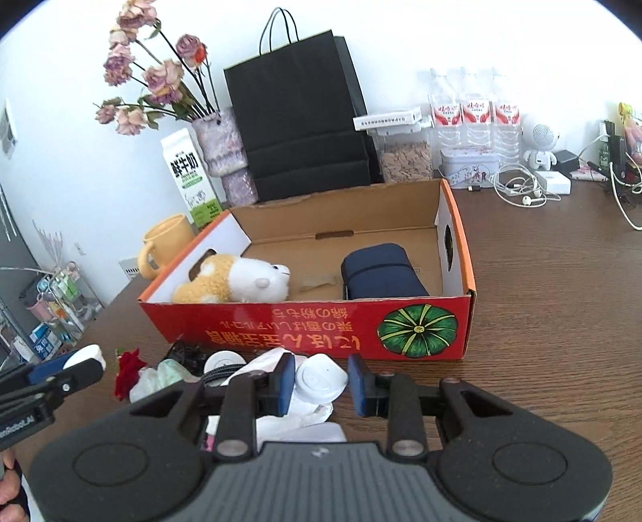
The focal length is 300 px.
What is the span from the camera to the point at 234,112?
20.71 inches

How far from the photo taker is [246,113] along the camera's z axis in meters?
0.522

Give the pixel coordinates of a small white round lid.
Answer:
(318, 375)

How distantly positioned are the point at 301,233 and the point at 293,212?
0.118 feet

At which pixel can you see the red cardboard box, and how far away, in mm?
(304, 325), 233 mm

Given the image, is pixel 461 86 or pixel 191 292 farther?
pixel 461 86

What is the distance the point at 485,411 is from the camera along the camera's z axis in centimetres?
7.1

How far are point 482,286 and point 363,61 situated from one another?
514 mm

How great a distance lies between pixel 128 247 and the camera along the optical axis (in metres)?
1.105

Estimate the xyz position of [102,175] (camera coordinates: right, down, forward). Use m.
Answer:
(-0.862, -0.452, 0.880)

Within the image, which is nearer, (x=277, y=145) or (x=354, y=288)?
(x=354, y=288)

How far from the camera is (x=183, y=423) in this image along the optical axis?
0.064 meters

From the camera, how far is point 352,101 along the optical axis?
0.451 m

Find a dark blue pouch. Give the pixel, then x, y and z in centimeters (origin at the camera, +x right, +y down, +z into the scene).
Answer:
[381, 276], at (5.4, -1.2, 26.6)

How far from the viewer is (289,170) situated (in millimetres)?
581

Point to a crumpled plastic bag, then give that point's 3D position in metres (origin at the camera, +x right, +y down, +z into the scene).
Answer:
(160, 375), at (-0.134, 0.071, 0.215)

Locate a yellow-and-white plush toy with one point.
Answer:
[237,281]

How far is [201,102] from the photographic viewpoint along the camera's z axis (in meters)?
0.559

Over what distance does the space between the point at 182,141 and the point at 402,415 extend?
0.691 metres

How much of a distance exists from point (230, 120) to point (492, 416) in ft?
2.191

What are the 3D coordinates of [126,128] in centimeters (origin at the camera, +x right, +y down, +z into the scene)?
(-41.7, -34.6, 47.0)

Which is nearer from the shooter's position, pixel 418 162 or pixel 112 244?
pixel 418 162
